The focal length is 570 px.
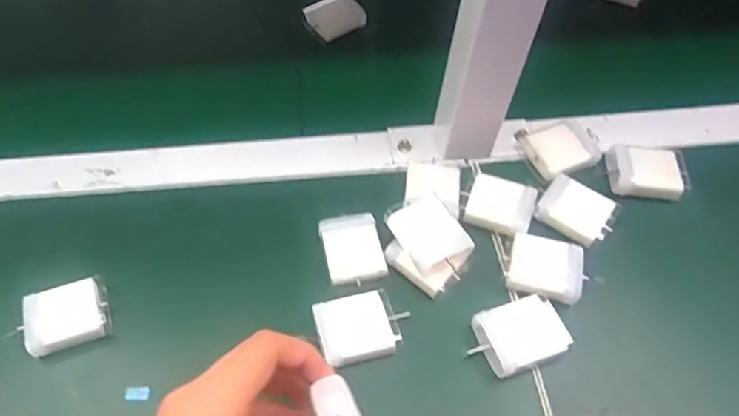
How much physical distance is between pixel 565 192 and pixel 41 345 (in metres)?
0.379

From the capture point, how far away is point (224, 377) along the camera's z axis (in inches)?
10.12

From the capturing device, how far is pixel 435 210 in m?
0.405

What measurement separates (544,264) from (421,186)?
0.335 feet

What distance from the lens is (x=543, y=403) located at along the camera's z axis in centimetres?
36.8

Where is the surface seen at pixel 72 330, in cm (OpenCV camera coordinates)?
(-19.6, 8.1, 36.0)

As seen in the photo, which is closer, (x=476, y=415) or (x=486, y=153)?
(x=476, y=415)

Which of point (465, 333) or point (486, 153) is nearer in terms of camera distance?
point (465, 333)

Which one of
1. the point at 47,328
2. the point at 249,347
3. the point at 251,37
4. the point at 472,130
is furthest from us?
the point at 251,37

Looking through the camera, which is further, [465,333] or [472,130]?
[472,130]

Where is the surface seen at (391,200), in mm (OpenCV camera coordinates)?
(16, -6, 440)

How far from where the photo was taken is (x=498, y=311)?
37.9 centimetres

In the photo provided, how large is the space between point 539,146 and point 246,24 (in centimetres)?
53.2

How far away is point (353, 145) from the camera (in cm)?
47.7

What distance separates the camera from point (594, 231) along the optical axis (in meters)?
0.422

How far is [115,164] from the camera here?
45.1 cm

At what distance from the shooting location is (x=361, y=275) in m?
0.396

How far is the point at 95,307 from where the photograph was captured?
0.371 meters

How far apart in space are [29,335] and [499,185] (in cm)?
34.3

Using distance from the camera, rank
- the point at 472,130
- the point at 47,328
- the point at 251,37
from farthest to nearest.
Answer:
the point at 251,37 > the point at 472,130 > the point at 47,328

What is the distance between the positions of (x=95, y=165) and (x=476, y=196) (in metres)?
0.306

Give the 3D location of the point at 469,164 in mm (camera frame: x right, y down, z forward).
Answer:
(81, -36, 471)

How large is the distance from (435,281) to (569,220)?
113 mm
